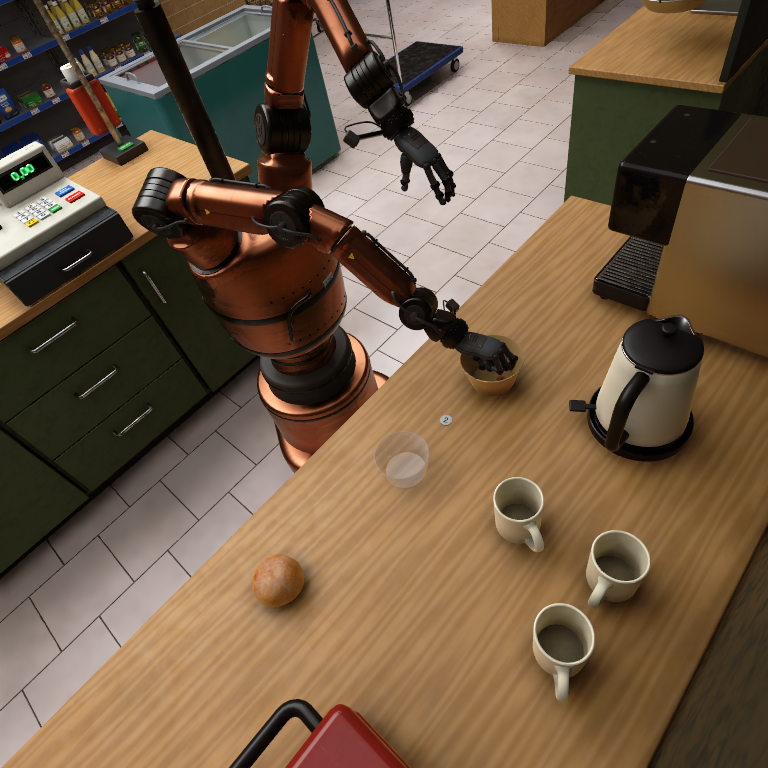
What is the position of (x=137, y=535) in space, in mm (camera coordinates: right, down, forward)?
(-972, 597, 2078)

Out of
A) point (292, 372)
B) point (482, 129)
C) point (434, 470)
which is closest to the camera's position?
point (434, 470)

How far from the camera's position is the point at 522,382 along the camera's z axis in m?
1.11

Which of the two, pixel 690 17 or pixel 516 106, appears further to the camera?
pixel 516 106

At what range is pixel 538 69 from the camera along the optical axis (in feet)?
13.18

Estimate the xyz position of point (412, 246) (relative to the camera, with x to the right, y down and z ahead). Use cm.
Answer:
(15.8, -76.2, 292.2)

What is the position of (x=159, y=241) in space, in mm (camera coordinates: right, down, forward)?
(-792, -503, 1860)

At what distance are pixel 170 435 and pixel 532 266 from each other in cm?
177.5

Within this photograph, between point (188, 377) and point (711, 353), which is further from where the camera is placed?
point (188, 377)

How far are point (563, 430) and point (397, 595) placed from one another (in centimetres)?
44.2

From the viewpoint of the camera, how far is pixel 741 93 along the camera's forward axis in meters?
2.07

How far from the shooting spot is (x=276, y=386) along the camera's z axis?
165.8cm

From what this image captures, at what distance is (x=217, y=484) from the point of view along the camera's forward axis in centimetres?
216.1

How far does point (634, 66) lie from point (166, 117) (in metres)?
2.23

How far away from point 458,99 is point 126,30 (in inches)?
120.94

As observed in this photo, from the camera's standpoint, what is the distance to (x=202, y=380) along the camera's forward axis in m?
2.39

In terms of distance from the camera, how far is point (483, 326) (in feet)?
4.05

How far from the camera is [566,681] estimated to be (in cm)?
69.2

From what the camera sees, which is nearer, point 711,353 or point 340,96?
point 711,353

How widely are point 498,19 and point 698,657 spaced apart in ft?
16.32

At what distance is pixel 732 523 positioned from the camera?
859mm

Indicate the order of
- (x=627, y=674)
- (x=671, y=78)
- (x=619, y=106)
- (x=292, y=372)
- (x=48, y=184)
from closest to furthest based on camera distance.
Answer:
(x=627, y=674), (x=292, y=372), (x=48, y=184), (x=671, y=78), (x=619, y=106)

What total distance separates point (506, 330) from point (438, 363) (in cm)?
17.9
